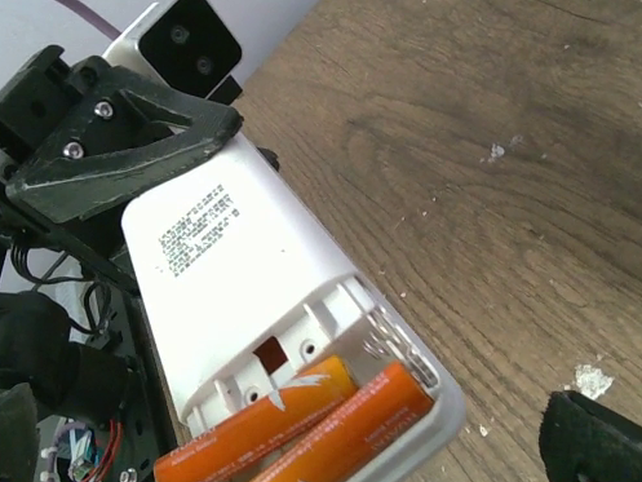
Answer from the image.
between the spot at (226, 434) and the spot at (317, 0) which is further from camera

the spot at (317, 0)

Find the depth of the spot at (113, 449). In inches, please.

16.3 inches

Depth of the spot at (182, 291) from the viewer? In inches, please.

5.2 inches

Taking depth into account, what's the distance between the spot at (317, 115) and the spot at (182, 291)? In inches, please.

15.1 inches

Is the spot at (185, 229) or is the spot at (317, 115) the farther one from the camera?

the spot at (317, 115)

